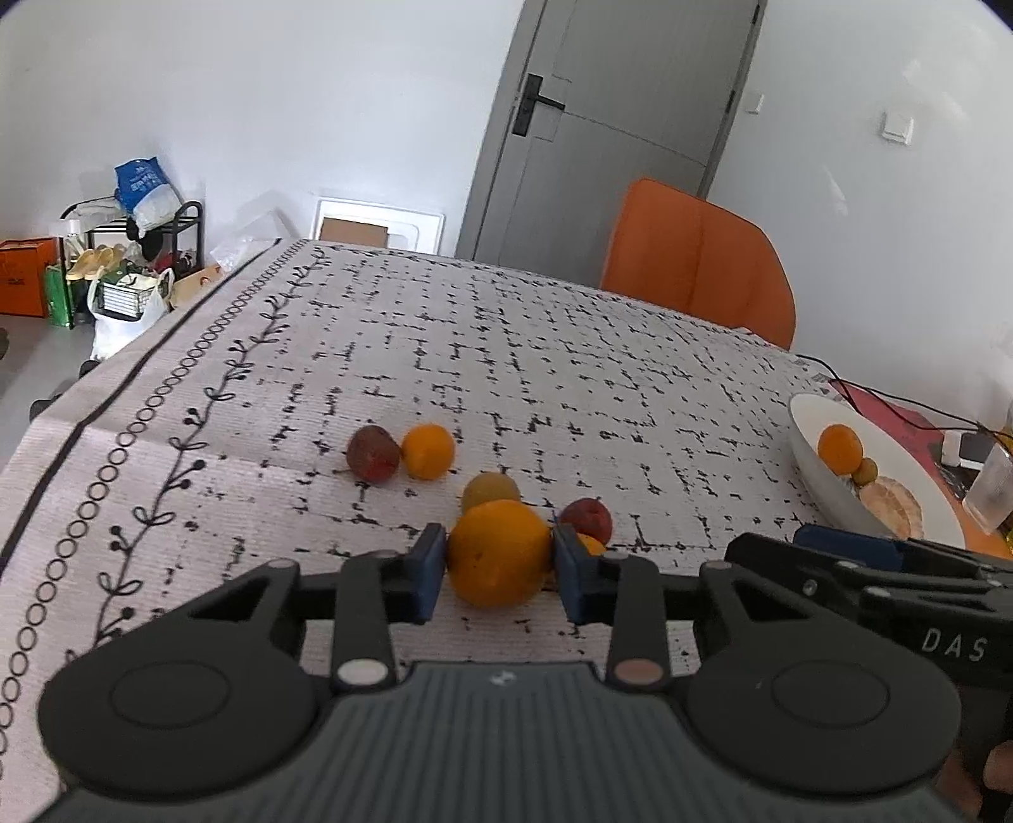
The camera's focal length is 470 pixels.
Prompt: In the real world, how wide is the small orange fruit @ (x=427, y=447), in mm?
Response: Approx. 24 mm

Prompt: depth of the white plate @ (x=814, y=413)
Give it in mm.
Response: Approx. 348 mm

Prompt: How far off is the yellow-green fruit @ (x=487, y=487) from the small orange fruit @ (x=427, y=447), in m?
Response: Approx. 0.036 m

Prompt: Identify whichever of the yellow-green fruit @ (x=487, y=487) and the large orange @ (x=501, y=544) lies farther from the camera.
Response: The yellow-green fruit

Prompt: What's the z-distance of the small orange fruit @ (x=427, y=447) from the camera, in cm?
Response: Approx. 20.8 cm

